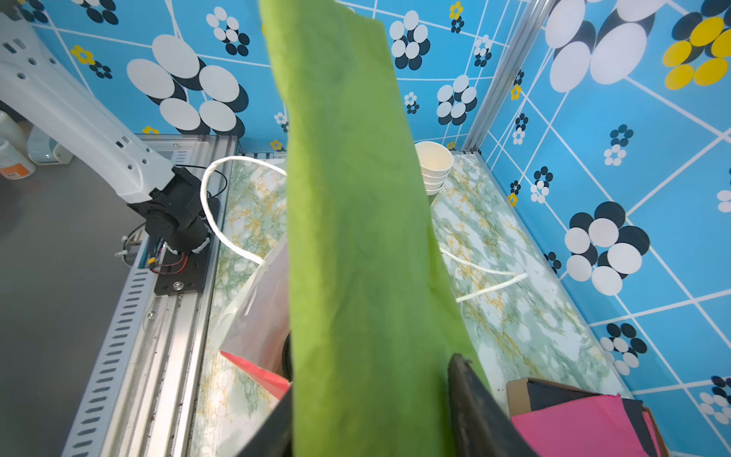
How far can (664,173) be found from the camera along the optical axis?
0.431 metres

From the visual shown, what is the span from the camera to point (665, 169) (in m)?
0.429

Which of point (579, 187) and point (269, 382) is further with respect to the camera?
point (579, 187)

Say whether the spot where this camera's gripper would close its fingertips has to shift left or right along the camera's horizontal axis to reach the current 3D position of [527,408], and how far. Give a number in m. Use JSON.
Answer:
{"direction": "right", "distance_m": 0.208}

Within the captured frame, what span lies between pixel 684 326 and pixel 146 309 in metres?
0.878

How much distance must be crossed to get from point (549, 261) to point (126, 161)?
2.713 ft

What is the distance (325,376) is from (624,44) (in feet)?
2.300

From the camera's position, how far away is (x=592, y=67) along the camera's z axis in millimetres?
526

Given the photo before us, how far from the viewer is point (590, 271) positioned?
55.5 cm

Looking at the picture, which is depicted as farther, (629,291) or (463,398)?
(629,291)

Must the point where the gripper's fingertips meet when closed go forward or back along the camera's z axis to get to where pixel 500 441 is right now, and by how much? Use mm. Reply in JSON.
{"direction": "back", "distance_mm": 36}

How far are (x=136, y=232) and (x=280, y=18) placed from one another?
594 millimetres

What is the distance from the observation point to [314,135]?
0.079 metres

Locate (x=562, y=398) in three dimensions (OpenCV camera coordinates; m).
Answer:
(0.272, 0.258, 0.396)

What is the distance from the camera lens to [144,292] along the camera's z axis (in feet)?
1.395

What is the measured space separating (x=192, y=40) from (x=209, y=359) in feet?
1.861

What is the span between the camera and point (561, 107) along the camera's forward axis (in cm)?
59.6

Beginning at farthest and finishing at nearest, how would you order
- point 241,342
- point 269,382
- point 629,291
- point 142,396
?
point 629,291 > point 142,396 > point 241,342 > point 269,382

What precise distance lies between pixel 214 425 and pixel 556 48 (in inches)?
36.73

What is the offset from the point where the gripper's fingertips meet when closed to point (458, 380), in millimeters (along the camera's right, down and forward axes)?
(24, -3, -14)

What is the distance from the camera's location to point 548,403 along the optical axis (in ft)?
1.260

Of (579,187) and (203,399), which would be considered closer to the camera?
(203,399)

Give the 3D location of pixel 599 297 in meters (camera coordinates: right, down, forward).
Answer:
(0.449, 0.152, 0.540)

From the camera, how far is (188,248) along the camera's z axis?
459mm

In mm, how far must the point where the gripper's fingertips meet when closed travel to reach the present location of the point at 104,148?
423

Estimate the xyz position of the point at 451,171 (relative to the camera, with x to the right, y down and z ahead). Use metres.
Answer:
(0.194, -0.139, 0.760)

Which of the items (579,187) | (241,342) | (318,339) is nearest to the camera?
(318,339)
